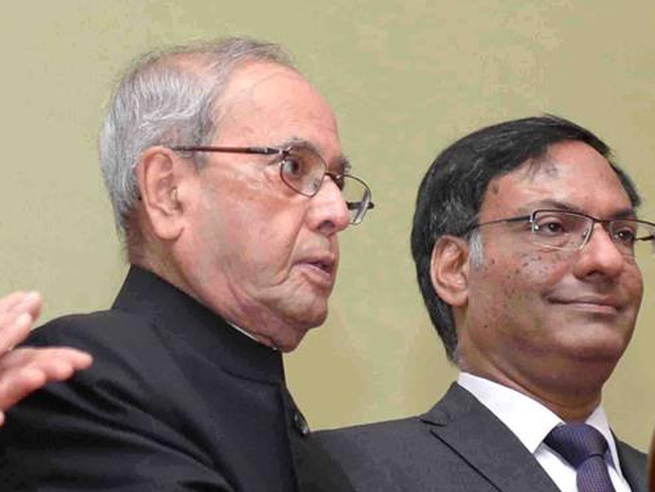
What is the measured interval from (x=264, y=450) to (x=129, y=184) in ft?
1.48

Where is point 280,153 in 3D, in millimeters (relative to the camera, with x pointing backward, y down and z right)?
(-3036, -114, -58)

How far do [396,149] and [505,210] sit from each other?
4.34 ft

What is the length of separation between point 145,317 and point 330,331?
75.1 inches

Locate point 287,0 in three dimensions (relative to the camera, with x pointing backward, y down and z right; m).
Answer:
(-4.88, -0.49, -0.08)

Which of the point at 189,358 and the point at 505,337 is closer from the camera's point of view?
the point at 189,358

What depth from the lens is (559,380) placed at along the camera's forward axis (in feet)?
11.6

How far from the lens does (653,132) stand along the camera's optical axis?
5.55m

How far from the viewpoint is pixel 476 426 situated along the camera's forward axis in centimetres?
339

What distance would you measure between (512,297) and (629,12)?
2088mm

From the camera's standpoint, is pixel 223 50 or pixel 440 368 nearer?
pixel 223 50

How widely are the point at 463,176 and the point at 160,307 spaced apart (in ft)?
3.30

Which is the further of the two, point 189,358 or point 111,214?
point 111,214

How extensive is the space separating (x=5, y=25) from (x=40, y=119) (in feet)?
0.58

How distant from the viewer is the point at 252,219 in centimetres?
299

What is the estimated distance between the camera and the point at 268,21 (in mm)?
4842

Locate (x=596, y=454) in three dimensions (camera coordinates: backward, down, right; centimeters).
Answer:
(-346, 30, 38)

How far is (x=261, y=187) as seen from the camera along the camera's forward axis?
9.86 feet

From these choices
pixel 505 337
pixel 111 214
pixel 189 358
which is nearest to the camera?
pixel 189 358

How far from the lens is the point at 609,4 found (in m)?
5.51

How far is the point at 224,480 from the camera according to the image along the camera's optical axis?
8.80 feet

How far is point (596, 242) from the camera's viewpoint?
3.62m

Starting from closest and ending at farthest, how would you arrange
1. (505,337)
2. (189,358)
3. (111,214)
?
(189,358) < (505,337) < (111,214)
